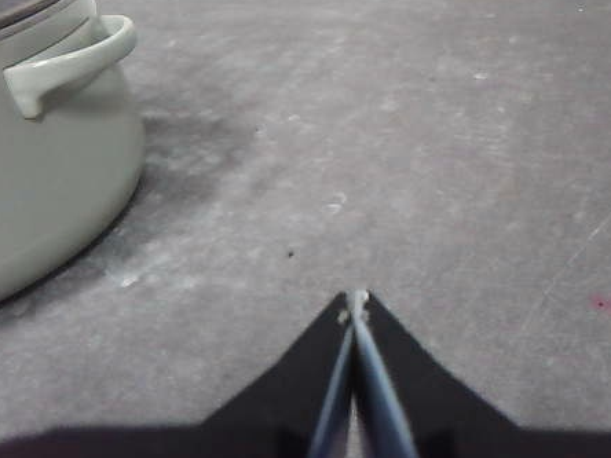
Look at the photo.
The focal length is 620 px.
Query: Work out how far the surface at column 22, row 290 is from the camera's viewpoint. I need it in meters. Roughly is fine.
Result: around 0.35 m
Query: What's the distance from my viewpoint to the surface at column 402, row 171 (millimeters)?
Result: around 393 mm
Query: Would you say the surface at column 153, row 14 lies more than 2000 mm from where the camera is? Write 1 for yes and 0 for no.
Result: 0
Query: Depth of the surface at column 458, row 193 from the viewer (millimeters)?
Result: around 364 mm
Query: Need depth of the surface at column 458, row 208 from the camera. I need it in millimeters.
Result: around 353 mm
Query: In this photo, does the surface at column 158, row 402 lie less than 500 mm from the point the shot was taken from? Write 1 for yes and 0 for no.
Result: 1
